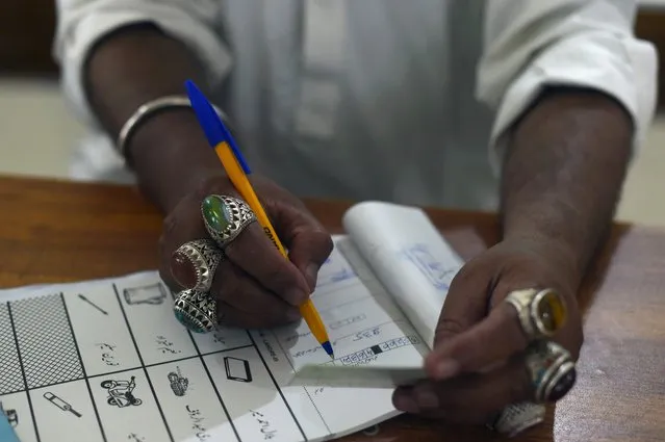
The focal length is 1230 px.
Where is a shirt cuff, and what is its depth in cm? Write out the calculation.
Pixel: (119, 19)
Endpoints: (56, 56), (216, 35)
Span in pixels = sqrt((216 - 56)^2 + (56 - 35)^2) = 161 px
True span ≈ 9.7 cm
Distance = focal length * true span / span in pixels = 1230 * 9.7 / 161 = 74.1 cm
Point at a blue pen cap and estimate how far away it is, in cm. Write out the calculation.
Pixel: (212, 123)
Endpoints: (185, 82), (248, 174)
Span in pixels = sqrt((248 - 185)^2 + (174 - 82)^2) = 112 px
True span ≈ 4.9 cm
Distance = focal length * true span / span in pixels = 1230 * 4.9 / 112 = 53.8 cm
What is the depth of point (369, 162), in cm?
78.9
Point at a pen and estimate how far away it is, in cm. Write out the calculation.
Pixel: (248, 191)
Endpoints: (189, 81), (333, 358)
Span in pixels = sqrt((333 - 189)^2 + (358 - 81)^2) = 312 px
True span ≈ 13.9 cm
Distance = focal length * true span / span in pixels = 1230 * 13.9 / 312 = 54.8 cm
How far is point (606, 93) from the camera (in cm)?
64.5
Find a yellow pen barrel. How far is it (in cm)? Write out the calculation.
Pixel: (269, 230)
Endpoints: (221, 143), (325, 340)
Span in pixels = sqrt((325 - 221)^2 + (340 - 143)^2) = 223 px
True span ≈ 10.0 cm
Distance = focal length * true span / span in pixels = 1230 * 10.0 / 223 = 55.2 cm
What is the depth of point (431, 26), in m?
0.749
